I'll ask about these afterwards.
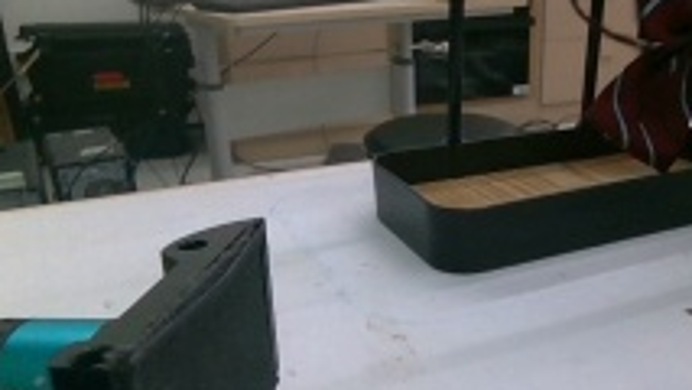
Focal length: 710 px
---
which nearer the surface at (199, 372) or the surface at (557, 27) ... surface at (199, 372)
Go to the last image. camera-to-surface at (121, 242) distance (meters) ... 0.37
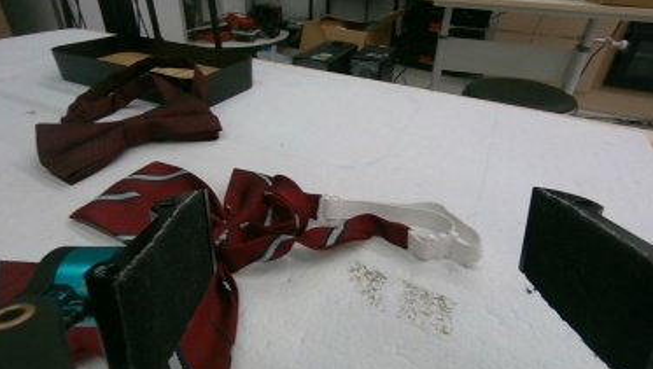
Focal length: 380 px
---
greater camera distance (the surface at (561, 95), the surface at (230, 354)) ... surface at (561, 95)
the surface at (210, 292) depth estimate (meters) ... 0.16
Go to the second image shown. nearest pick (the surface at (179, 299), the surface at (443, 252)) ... surface at (179, 299)
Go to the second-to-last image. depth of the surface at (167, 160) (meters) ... 2.81
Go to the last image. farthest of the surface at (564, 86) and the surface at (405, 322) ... surface at (564, 86)
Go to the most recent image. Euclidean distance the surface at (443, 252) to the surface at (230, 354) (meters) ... 0.11
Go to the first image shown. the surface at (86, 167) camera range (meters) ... 1.66
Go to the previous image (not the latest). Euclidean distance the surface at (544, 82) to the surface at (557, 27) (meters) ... 0.19
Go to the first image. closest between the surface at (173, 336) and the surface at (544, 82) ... surface at (173, 336)
